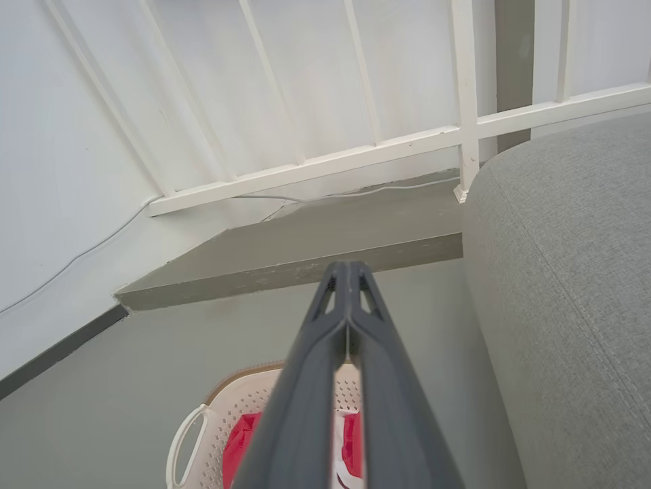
Please estimate how far the basket @ [220, 422] lies from the point at [363, 33]. Answer in a sentence.
Answer:
A string stretched from the basket @ [220, 422] to the point at [363, 33] would measure 936 mm.
how far away is the basket @ [220, 422] from the camera in this shot
Answer in a sentence.
Answer:
Relative to the camera, the basket @ [220, 422] sits at a depth of 502 mm.
Give the depth of the point at [388, 231] relative to the camera. Answer in a sentence.
Answer:
Seen from the camera, the point at [388, 231] lies at a depth of 814 mm.
If I'm looking through this camera, how far away is the point at [376, 70]? Answer in a sentence.
Answer:
The picture puts the point at [376, 70] at a depth of 910 mm.
How do the point at [363, 33] and the point at [66, 71] compare, which is closer to the camera? Answer in a sentence.
Answer:
In the comparison between the point at [363, 33] and the point at [66, 71], the closer to the camera is the point at [66, 71].
How far does the camera sit from the point at [647, 75]? Answer in a sentence.
Answer:
From the viewpoint of this photo, the point at [647, 75] is 643 mm away.
How far does the camera sit from the point at [52, 237]? Answer in a sentence.
Answer:
The distance from the camera to the point at [52, 237] is 826 mm.
what depth is the point at [437, 223] at
Answer in a sentence.
Answer:
The point at [437, 223] lies at roughly 780 mm from the camera.
